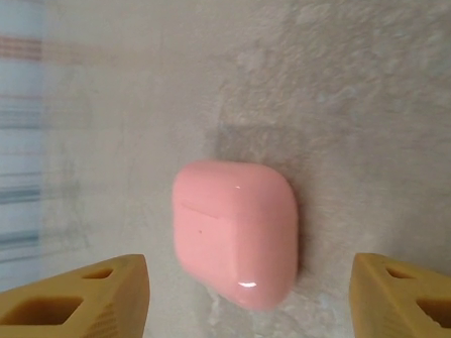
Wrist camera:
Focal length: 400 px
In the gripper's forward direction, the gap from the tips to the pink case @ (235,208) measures 1 inch.
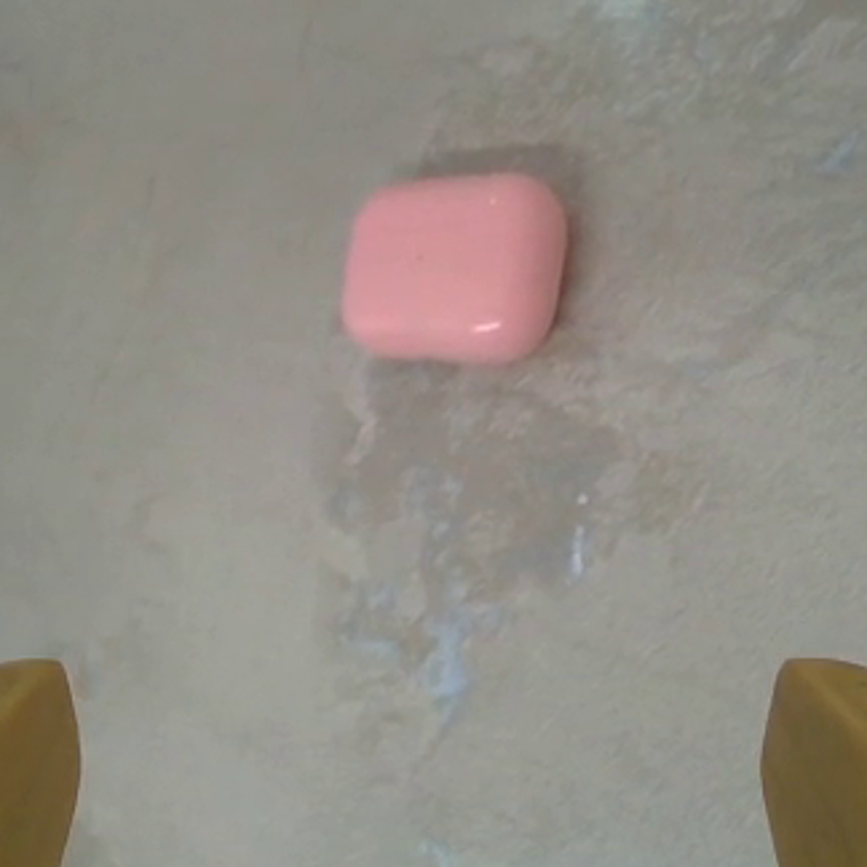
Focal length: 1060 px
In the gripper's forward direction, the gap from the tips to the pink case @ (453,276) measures 6 inches.
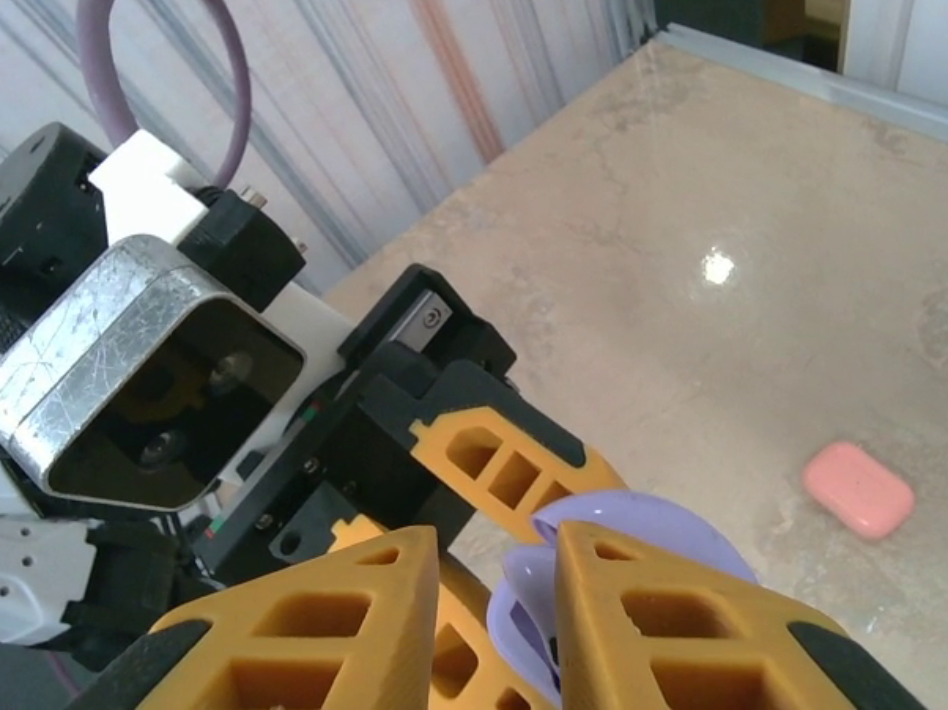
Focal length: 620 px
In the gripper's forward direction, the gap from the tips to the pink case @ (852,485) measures 9 inches.
